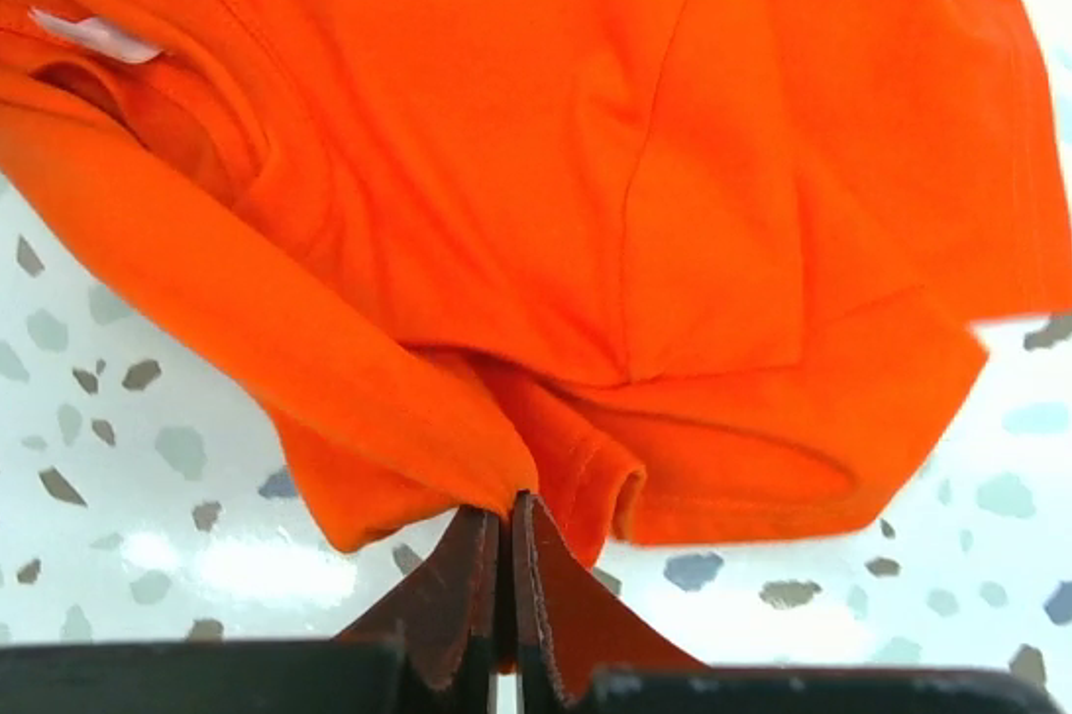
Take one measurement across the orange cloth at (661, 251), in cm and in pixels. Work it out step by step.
True size ≈ 28.7 cm
Edges: (73, 251), (1071, 251)
Size in pixels = 1071 - 73 = 998 px
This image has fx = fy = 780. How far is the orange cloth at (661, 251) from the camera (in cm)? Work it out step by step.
Depth = focal length * true size / size in pixels = 780 * 28.7 / 998 = 22.4 cm
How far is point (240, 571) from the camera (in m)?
0.256
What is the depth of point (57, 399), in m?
0.255
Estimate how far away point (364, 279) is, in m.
0.229
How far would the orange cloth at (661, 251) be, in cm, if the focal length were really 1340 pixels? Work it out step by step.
Depth = focal length * true size / size in pixels = 1340 * 28.7 / 998 = 38.5 cm
